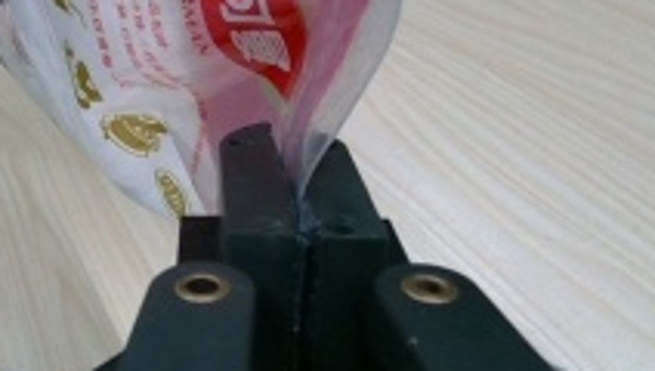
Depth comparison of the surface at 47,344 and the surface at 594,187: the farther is the surface at 594,187.
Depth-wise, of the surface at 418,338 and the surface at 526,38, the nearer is the surface at 418,338.
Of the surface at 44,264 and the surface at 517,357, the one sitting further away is the surface at 44,264.
